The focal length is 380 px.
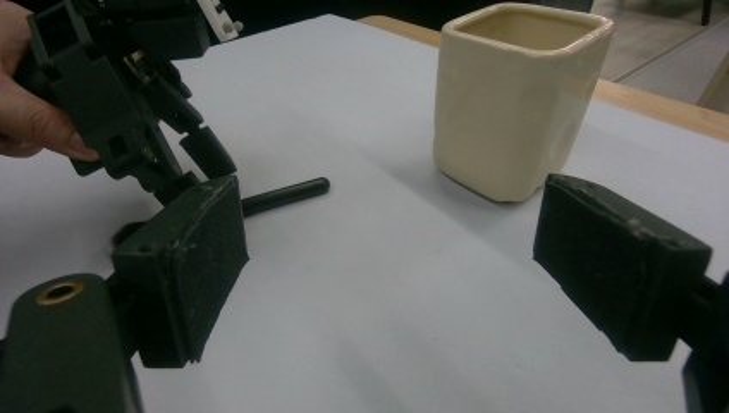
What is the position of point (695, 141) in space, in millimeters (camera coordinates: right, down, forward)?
(278, -54, 311)

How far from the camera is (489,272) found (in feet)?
0.724

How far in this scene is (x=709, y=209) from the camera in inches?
9.90

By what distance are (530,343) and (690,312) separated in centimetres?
13.3

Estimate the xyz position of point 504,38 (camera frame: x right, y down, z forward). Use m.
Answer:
(0.101, -0.120, 0.267)

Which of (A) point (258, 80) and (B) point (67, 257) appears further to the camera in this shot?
(A) point (258, 80)

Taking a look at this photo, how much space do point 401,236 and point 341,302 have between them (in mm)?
62

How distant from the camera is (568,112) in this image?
22.7cm

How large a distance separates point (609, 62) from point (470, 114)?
2377mm

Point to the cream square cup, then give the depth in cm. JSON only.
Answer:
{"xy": [518, 95], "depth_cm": 20.8}

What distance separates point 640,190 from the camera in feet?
0.888

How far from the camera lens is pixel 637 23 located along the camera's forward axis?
8.269 feet

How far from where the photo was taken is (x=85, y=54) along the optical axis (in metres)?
0.165

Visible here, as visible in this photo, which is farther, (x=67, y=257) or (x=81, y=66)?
(x=67, y=257)

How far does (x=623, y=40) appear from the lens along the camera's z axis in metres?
2.309

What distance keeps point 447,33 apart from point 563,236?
0.175 meters

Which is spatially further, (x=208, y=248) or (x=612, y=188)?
(x=612, y=188)

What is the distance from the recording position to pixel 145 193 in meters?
0.297
